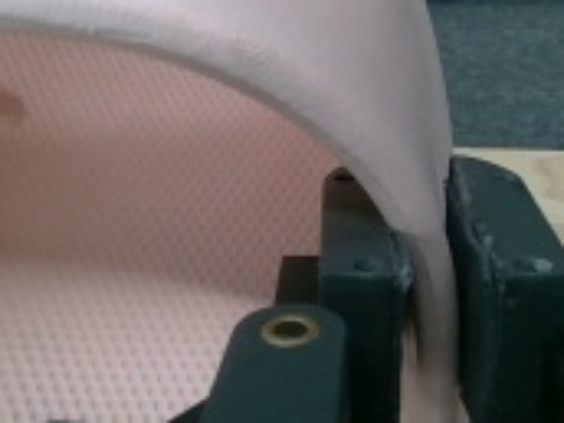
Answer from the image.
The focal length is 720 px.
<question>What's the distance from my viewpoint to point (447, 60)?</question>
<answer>1.132 metres</answer>
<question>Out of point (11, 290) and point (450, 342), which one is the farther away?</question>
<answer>Point (11, 290)</answer>
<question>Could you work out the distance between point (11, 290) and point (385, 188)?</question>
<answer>0.119 metres</answer>
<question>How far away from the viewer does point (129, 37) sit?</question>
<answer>0.078 metres</answer>
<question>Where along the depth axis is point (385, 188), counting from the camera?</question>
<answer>0.087 metres</answer>
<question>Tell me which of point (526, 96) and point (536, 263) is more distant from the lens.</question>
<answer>Point (526, 96)</answer>
